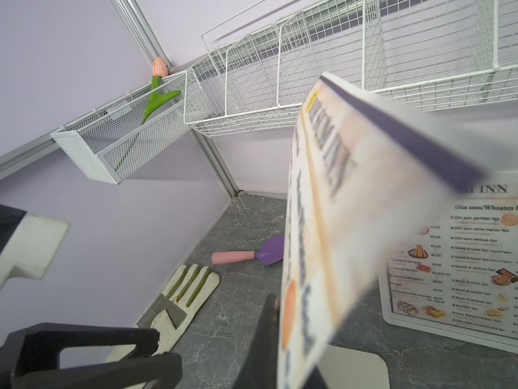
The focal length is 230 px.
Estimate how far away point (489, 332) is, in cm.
28.4
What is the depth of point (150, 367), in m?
0.145
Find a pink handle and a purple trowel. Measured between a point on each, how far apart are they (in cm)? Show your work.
Pink handle: at (230, 256), depth ~ 54.5 cm
Purple trowel: at (271, 254), depth ~ 52.6 cm
Gap in the image plane ~ 9.9 cm
Depth gap = 54.5 - 52.6 = 1.9 cm
Straight-line distance = sqrt(gap in the image plane**2 + depth gap**2) = sqrt(9.9**2 + 1.9**2) = 10.1 cm
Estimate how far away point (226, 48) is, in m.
0.481
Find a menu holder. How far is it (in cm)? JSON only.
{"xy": [465, 283], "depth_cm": 27.6}
